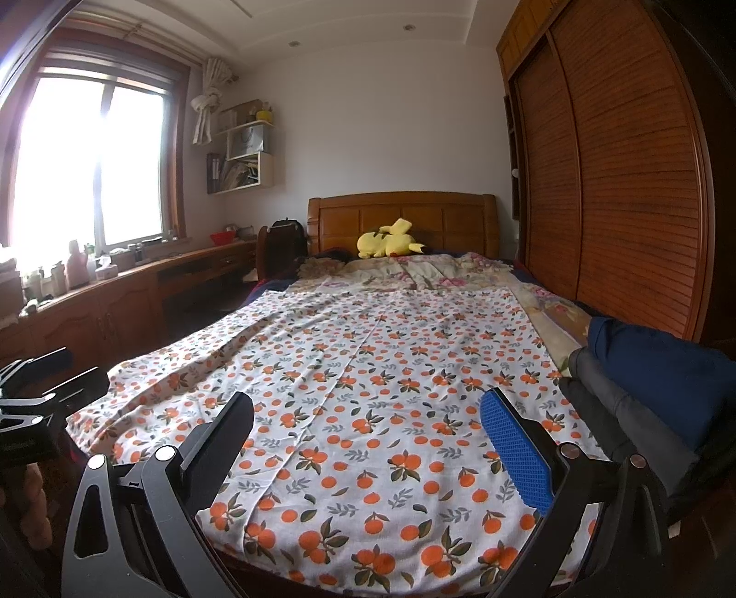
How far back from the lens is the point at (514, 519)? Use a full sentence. The depth of the point at (514, 519) is 22.7 centimeters.
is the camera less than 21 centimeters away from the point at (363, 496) No.
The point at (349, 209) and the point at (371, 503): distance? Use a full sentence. Measured point to point, the point at (349, 209) and the point at (371, 503) are 207.1 centimeters apart.
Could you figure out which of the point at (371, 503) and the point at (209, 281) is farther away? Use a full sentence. Comparing the point at (371, 503) with the point at (209, 281), the object at greater depth is the point at (209, 281).
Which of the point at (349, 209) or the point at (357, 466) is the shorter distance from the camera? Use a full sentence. Comparing how far the point at (349, 209) and the point at (357, 466) are from the camera, the nearer is the point at (357, 466).
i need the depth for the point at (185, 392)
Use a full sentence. The estimated depth of the point at (185, 392) from the camera is 54.2 centimeters.
